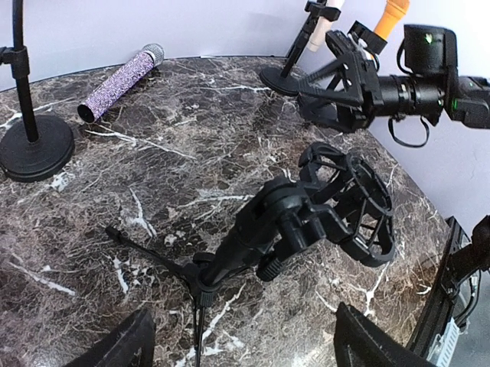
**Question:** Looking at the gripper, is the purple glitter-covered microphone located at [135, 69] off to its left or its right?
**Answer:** left

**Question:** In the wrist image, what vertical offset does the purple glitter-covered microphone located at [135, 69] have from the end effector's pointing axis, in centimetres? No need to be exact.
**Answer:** up 11

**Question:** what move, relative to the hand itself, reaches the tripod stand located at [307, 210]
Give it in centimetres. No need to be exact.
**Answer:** right 3, up 3, forward 4

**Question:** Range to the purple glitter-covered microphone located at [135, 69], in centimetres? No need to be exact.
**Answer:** 39

